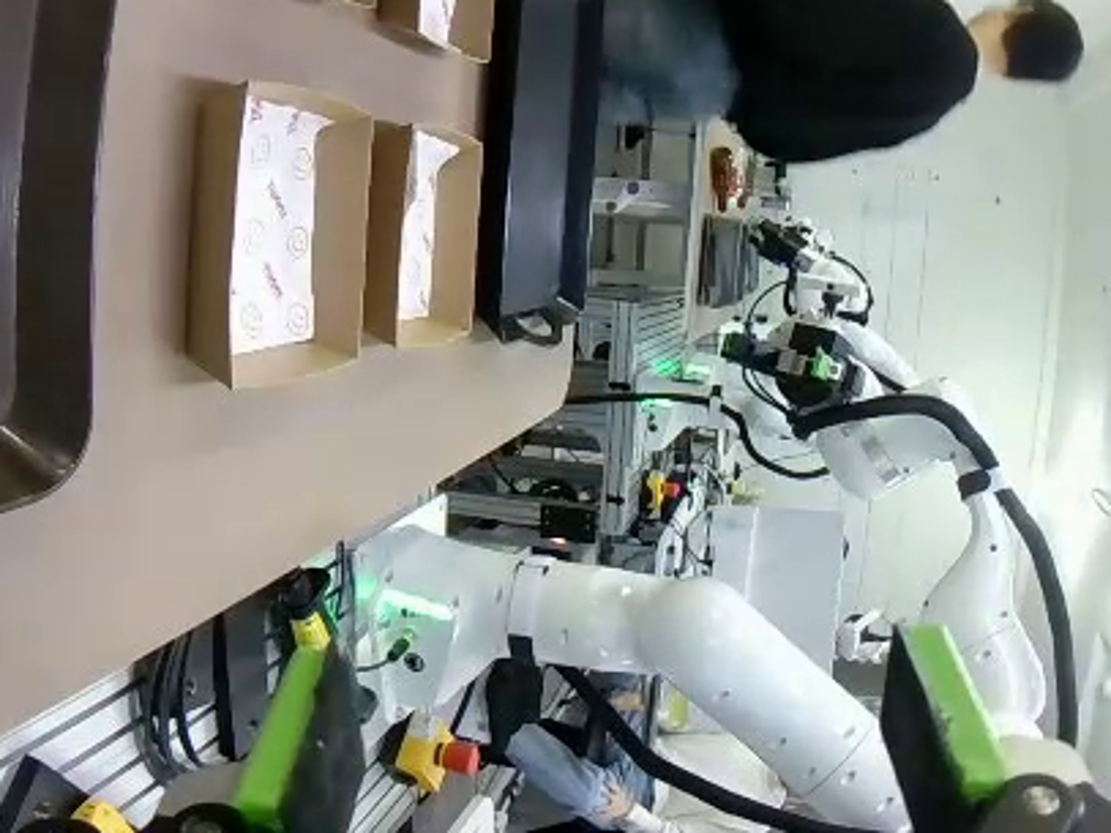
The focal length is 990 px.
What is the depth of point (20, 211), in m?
0.323
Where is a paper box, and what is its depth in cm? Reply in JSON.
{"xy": [443, 228], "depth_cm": 73.7}
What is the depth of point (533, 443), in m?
2.715
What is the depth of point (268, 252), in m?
0.508
